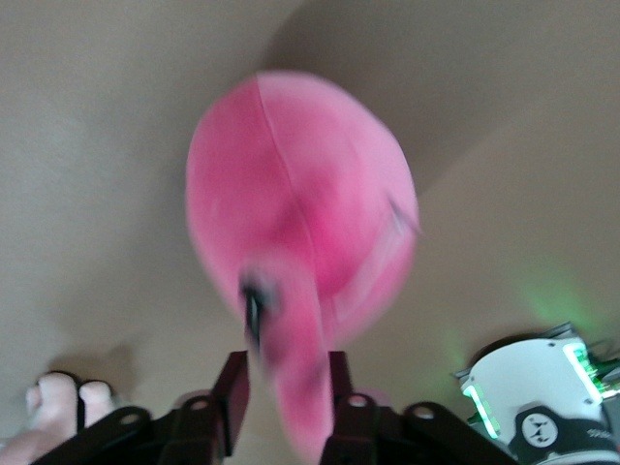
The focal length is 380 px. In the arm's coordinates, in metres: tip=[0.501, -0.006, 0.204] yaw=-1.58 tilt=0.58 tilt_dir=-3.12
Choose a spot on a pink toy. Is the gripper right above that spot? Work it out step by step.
Pink toy: at (301, 208)
Going straight down, the gripper lands at: (287, 370)
Offset right in the picture ≈ 0.008 m
Offset up in the picture ≈ 0.034 m
Picture right, in the arm's axes = (cos(yaw), sin(yaw)) = (cos(-1.58), sin(-1.58)) = (-0.009, -1.000)
Picture up, in the arm's axes = (-sin(yaw), cos(yaw)) = (1.000, -0.009)
Move = offset right × picture right + offset up × picture up = 0.008 × (-0.009, -1.000) + 0.034 × (1.000, -0.009) = (0.034, -0.008) m
Target = tip + move = (0.501, -0.006) + (0.034, -0.008) = (0.535, -0.014) m
Distance to move = √(0.034² + (-0.008)²) = 0.035 m
Lined up (within 0.02 m)? 0.035 ≥ 0.02, so no
